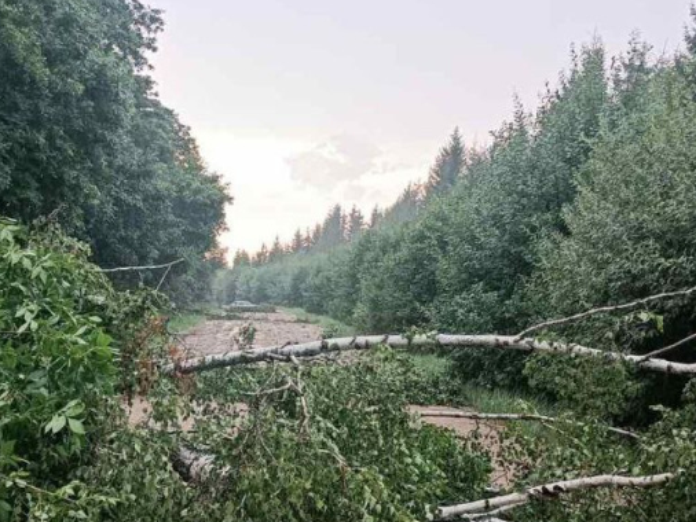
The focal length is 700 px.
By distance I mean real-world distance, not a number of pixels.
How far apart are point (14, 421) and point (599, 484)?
122 inches

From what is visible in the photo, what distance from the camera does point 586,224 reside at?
10757mm

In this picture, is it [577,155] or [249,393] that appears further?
[577,155]

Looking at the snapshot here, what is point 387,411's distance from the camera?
4.30 m

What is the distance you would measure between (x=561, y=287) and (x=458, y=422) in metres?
2.51

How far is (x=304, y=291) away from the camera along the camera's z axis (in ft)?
175

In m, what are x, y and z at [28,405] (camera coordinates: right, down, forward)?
(-1.53, 0.70, 3.25)

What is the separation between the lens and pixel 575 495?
4046 millimetres

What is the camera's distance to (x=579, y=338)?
230 inches

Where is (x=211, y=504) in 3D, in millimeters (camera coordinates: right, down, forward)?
(-639, 1138, 3192)

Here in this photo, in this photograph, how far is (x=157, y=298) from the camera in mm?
5141

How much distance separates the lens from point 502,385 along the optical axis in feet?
41.7

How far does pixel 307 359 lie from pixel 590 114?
13488 millimetres

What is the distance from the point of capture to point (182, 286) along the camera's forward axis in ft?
104

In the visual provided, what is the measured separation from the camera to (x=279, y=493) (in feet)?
10.2

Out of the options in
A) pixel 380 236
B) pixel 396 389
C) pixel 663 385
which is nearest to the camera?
pixel 396 389

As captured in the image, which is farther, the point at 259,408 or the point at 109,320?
the point at 109,320

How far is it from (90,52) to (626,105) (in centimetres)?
1189

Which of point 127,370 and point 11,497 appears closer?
point 11,497

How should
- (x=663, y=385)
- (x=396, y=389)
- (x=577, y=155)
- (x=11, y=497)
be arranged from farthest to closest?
1. (x=577, y=155)
2. (x=663, y=385)
3. (x=396, y=389)
4. (x=11, y=497)

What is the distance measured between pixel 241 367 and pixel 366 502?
2.84 m

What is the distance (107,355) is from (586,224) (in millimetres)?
8731

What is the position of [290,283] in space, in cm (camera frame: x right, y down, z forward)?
(-512, 210, 6165)
